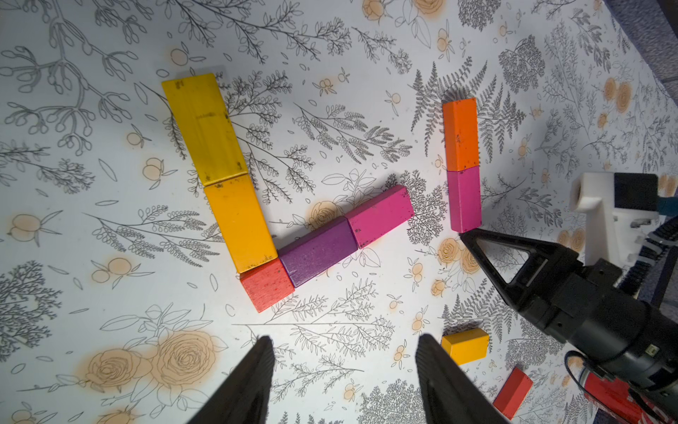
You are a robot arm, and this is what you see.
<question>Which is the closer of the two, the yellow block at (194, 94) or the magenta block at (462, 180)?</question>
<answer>the yellow block</answer>
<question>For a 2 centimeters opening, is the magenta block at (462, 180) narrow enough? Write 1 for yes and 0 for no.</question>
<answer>0</answer>
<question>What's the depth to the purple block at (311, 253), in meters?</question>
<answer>0.187 meters</answer>
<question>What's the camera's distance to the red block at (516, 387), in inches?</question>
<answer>13.2 inches</answer>
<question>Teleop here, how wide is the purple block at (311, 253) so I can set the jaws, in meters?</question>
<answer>0.031 meters</answer>
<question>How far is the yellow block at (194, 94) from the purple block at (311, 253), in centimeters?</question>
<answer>12.4 centimeters</answer>
